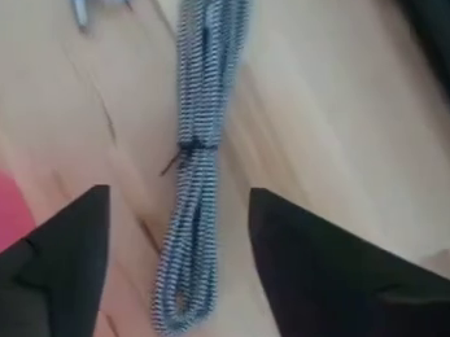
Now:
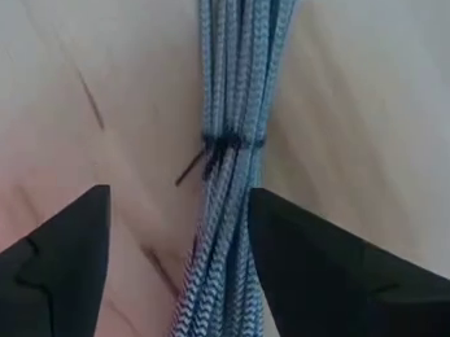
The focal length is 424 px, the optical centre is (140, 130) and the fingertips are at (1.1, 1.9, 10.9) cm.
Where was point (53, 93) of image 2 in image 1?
[84, 114]
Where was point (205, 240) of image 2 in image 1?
[177, 213]
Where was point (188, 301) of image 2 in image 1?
[164, 261]
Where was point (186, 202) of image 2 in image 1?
[166, 188]
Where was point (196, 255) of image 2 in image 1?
[171, 225]
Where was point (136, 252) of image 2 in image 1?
[133, 223]
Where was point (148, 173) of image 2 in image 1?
[142, 167]
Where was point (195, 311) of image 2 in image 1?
[168, 268]
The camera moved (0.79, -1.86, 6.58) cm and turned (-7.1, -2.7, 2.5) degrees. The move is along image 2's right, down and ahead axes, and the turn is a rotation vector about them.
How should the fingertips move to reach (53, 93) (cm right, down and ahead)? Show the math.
Match in image 1: (84, 114)
Lens distortion: small
With the camera's turn undone = (84, 114) rotated by (7.1, 2.7, -2.5) degrees = (102, 63)
Shift in x = 102 - 53 = 49 px
Pixels from centre = 102 - 140 = -38 px
Depth = (focal length × move right - pixels from centre × move ahead) / shift = (424 × 0.79 - (-38) × 6.58) / 49 = (334.96 - (-250.04)) / 49 = 585 / 49 = 11.9 cm
Right of the camera = (x - centre x) × depth / focal length = (53 - 140) × 11.9 / 424 = -2.4 cm
Down from the camera = (y - centre y) × depth / focal length = (93 - 130) × 11.9 / 424 = -1.0 cm
From the fingertips = (right, down, depth) - fingertips = (-2.4, -1.0, 11.9) - (1.1, 1.9, 10.9) = (-3.5, -2.9, 1.0) cm
Between the fingers? no
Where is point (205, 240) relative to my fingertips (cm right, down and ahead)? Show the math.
Match in image 1: (177, 213)
Lens distortion: small
With the camera's turn undone = (177, 213) rotated by (7.1, 2.7, -2.5) degrees = (199, 158)
Shift in y = 158 - 240 = -82 px
Pixels from centre = 158 - 130 = 28 px
Depth = (focal length × move down - pixels from centre × move ahead) / shift = (424 × (-1.86) - 28 × 6.58) / (-82) = (-788.64 - 184.24) / (-82) = -972.88 / (-82) = 11.9 cm
Right of the camera = (x - centre x) × depth / focal length = (205 - 140) × 11.9 / 424 = 1.8 cm
Down from the camera = (y - centre y) × depth / focal length = (240 - 130) × 11.9 / 424 = 3.1 cm
From the fingertips = (right, down, depth) - fingertips = (1.8, 3.1, 11.9) - (1.1, 1.9, 10.9) = (0.7, 1.2, 1.0) cm
Between the fingers? maybe
